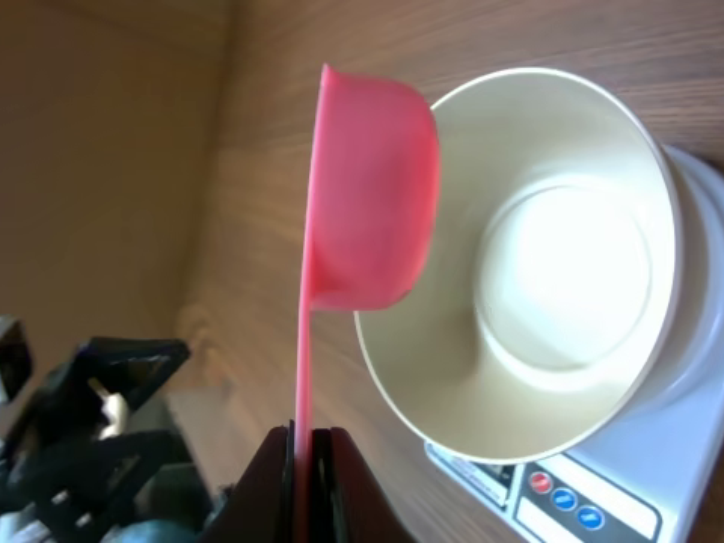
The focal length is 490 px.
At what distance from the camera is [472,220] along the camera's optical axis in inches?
11.41

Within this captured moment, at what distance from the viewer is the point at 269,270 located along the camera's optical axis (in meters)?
0.625

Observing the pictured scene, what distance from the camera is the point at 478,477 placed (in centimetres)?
31.0

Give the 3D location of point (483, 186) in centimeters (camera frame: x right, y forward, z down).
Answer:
(6.7, 28.3, -4.8)

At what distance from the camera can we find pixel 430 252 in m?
0.297

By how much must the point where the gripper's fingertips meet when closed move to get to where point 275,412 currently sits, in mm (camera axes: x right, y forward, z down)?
(-93, 475, 132)

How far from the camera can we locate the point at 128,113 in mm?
810

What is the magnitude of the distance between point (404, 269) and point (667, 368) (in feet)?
0.436

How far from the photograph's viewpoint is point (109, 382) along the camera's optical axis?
345 mm

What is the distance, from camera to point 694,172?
225 mm

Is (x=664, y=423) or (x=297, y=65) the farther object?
(x=297, y=65)

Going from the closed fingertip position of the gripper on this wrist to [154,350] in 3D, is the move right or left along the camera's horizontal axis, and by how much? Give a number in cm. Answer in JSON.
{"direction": "left", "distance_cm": 14.1}

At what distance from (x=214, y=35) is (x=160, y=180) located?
0.915 feet

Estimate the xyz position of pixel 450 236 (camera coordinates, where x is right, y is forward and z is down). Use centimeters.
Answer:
(5.1, 29.6, -2.1)

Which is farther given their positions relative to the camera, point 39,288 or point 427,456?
point 39,288

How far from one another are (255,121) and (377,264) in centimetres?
64.7

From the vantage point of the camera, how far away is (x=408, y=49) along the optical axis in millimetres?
436

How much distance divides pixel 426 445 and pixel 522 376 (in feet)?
0.385

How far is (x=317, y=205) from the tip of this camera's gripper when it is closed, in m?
0.061

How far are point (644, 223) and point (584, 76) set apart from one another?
119mm

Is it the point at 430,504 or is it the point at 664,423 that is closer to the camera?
the point at 664,423

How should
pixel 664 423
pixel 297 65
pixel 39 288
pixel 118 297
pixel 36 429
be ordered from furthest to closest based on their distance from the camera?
pixel 118 297 > pixel 39 288 > pixel 297 65 > pixel 36 429 > pixel 664 423

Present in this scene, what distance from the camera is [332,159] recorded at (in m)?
0.124

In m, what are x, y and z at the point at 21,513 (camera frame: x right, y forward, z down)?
(-0.183, 0.244, 0.131)

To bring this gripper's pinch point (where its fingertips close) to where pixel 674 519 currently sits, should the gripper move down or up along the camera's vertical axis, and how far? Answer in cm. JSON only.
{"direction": "down", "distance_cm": 7.1}

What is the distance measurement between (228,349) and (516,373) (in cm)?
53.5

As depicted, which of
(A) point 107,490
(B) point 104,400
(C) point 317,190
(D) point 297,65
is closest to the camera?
(C) point 317,190
